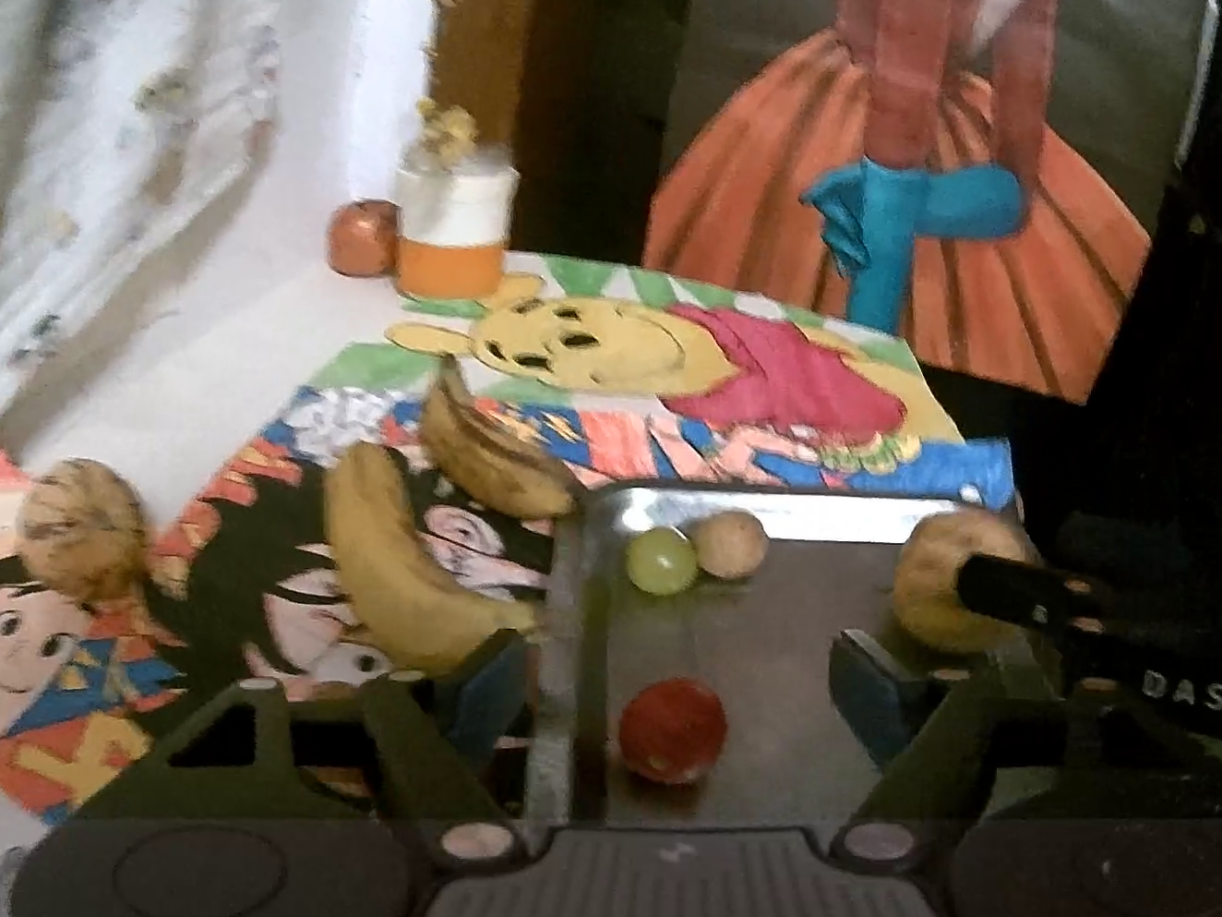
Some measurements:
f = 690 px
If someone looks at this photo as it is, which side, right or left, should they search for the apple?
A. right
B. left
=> B
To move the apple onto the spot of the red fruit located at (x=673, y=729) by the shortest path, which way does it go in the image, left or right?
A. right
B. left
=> A
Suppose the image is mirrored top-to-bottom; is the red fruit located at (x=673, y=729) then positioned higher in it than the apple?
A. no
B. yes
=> B
